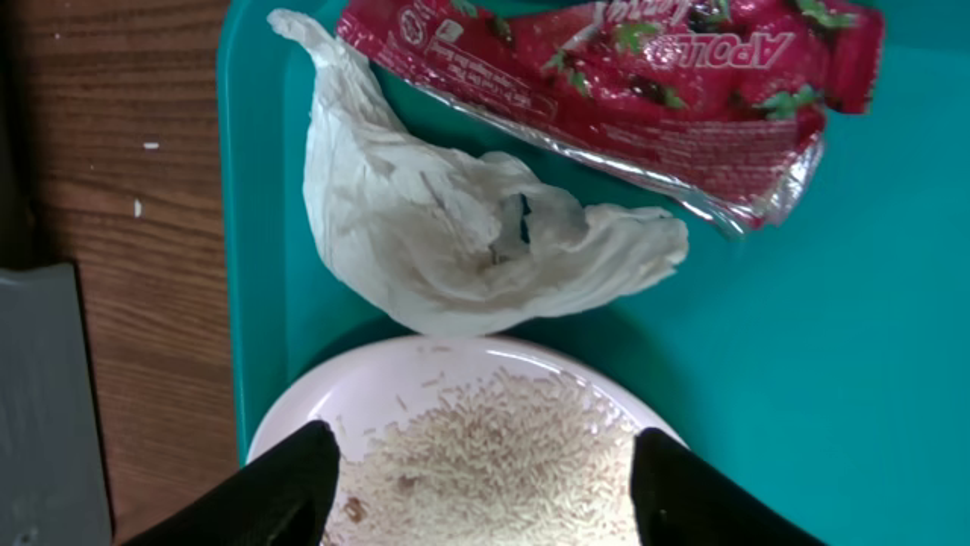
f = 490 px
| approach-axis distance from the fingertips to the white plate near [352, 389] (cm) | 7.8 |
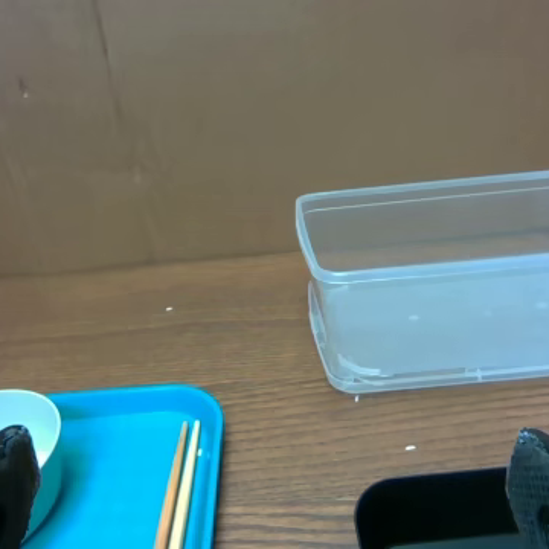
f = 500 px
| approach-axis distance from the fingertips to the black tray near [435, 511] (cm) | 11.2 |
